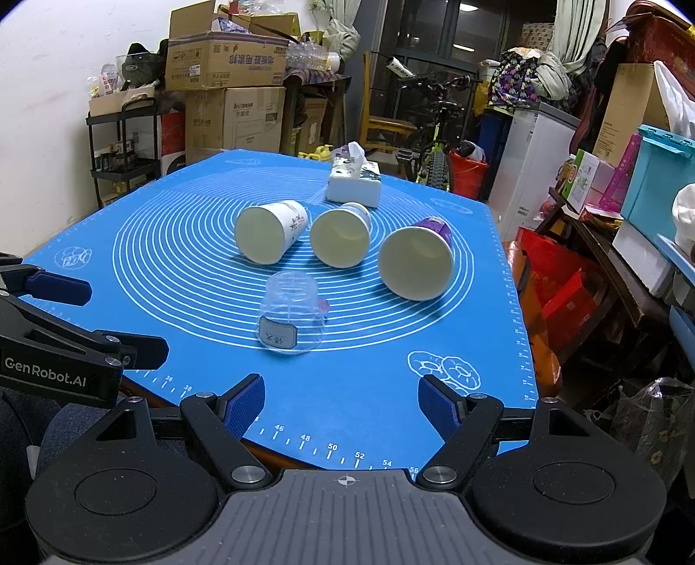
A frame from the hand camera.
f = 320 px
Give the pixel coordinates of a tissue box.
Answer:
<354, 183>
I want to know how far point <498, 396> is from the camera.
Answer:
approx. 25.7 cm
